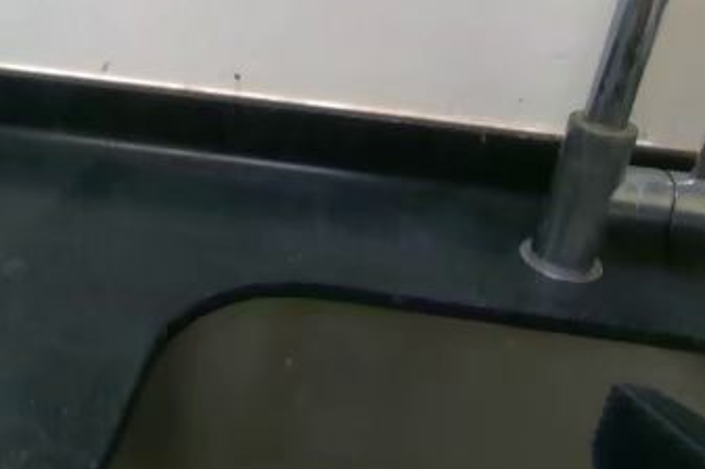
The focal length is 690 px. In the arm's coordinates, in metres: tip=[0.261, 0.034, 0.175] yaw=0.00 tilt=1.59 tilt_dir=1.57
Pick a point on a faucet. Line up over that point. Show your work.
Faucet: pixel (666, 197)
Going straight down, the gripper lands: below the image
Gap right in the image: about 0.227 m
Gap up in the image: about 0.263 m
Image right, in the arm's axes = (cos(yaw), sin(yaw)) = (cos(0.00), sin(0.00)) = (1.000, 0.000)
Image up, in the arm's axes = (-sin(yaw), cos(yaw)) = (0.000, 1.000)
Move = gap right * image right + gap up * image up = 0.227 * (1.000, 0.000) + 0.263 * (0.000, 1.000) = (0.227, 0.263) m
Goal = tip + move = (0.261, 0.034) + (0.227, 0.263) = (0.488, 0.297) m
Length of the move = sqrt(0.227^2 + 0.263^2) = 0.347 m
Lined up already (within 0.02 m)? 0.347 >= 0.02, so no
